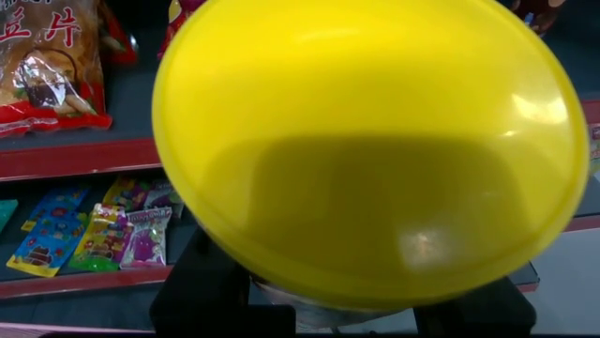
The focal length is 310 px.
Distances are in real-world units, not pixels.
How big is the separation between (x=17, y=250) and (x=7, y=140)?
0.48m

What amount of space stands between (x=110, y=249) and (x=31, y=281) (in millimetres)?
168

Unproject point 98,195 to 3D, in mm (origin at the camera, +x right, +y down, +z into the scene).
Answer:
(-525, 59, 788)

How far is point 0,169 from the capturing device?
380 millimetres

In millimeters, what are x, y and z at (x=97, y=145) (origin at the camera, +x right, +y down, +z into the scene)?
(-246, -34, 368)

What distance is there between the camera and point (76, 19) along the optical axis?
38.9 cm

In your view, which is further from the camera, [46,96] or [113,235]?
[113,235]

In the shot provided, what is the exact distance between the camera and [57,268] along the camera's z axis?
67.5 centimetres

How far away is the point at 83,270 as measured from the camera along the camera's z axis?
0.67m

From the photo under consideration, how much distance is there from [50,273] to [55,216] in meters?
0.15

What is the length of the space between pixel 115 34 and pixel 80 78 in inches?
5.47

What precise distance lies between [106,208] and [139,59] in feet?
1.44

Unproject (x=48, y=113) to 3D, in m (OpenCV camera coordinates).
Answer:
(-0.310, -0.073, 0.372)

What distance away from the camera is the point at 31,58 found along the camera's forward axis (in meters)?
0.37

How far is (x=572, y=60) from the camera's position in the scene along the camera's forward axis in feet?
1.50

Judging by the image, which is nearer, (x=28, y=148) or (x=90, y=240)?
(x=28, y=148)

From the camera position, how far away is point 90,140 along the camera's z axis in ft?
1.22

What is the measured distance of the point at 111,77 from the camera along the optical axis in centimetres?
45.4

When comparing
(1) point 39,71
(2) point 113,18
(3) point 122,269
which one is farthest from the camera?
(3) point 122,269

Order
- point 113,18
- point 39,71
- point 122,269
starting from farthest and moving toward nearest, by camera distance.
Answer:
point 122,269 > point 113,18 > point 39,71

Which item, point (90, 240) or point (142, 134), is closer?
point (142, 134)

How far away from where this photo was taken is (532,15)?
469mm

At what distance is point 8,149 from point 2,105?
0.05 metres
